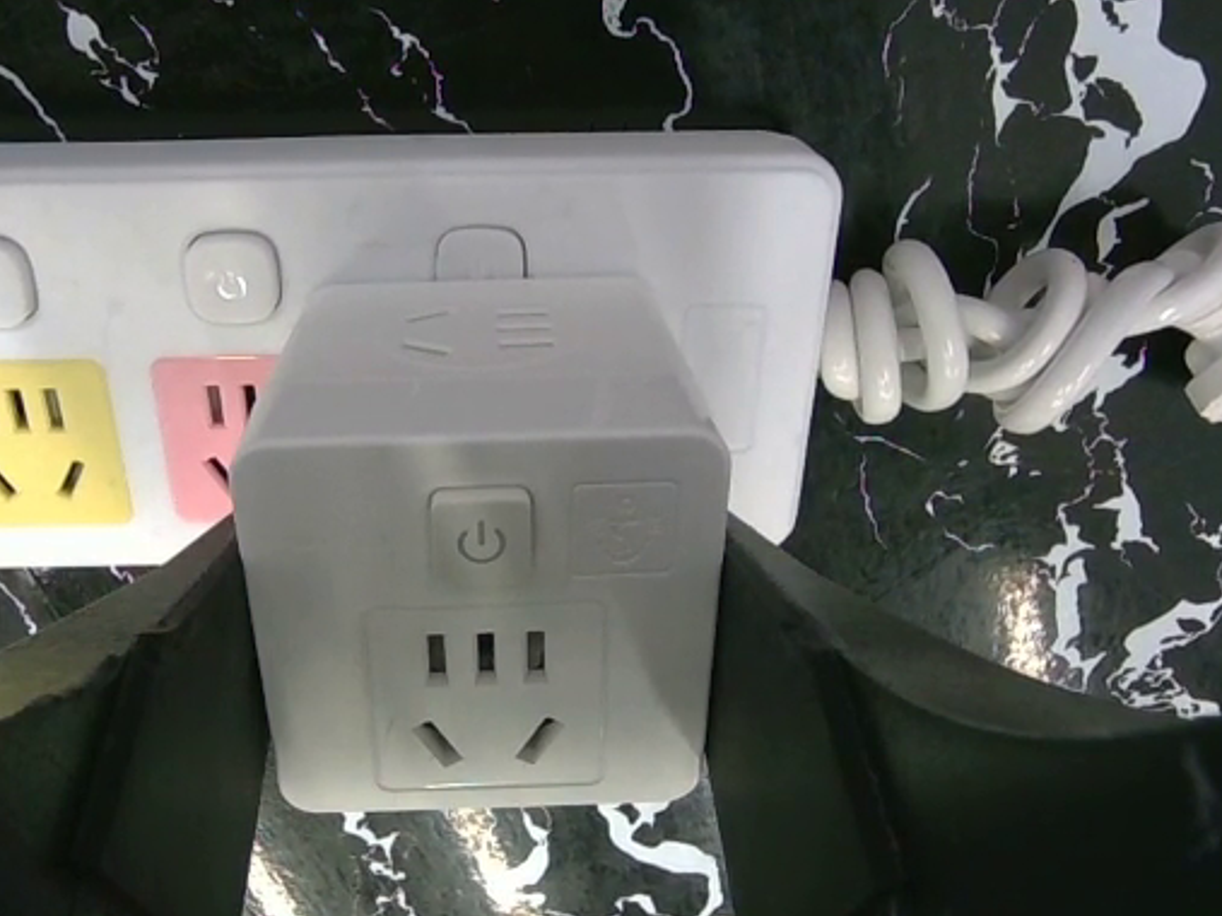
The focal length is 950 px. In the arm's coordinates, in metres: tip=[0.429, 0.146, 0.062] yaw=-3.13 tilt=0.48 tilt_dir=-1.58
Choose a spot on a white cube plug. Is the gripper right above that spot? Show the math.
White cube plug: pixel (483, 533)
Spot straight below the gripper: (485, 521)
Offset right in the picture ≈ 0.000 m
Offset up in the picture ≈ 0.017 m
Picture right, in the arm's axes = (cos(yaw), sin(yaw)) = (cos(-3.13), sin(-3.13)) = (-1.000, -0.012)
Picture up, in the arm's axes = (-sin(yaw), cos(yaw)) = (0.012, -1.000)
Move = offset right × picture right + offset up × picture up = 0.000 × (-1.000, -0.012) + 0.017 × (0.012, -1.000) = (0.000, -0.017) m
Goal = tip + move = (0.429, 0.146) + (0.000, -0.017) = (0.429, 0.129) m
Distance to move = √(0.000² + (-0.017)²) = 0.017 m
Lined up (within 0.02 m)? 0.017 < 0.02, so yes
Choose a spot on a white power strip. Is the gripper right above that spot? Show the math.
White power strip: pixel (6, 218)
Spot straight below the gripper: (485, 521)
Offset right in the picture ≈ -0.077 m
Offset up in the picture ≈ 0.045 m
Picture right, in the arm's axes = (cos(yaw), sin(yaw)) = (cos(-3.13), sin(-3.13)) = (-1.000, -0.012)
Picture up, in the arm's axes = (-sin(yaw), cos(yaw)) = (0.012, -1.000)
Move = offset right × picture right + offset up × picture up = -0.077 × (-1.000, -0.012) + 0.045 × (0.012, -1.000) = (0.078, -0.044) m
Goal = tip + move = (0.429, 0.146) + (0.078, -0.044) = (0.507, 0.102) m
Distance to move = √(0.078² + (-0.044)²) = 0.090 m
Lined up (within 0.02 m)? 0.090 ≥ 0.02, so no
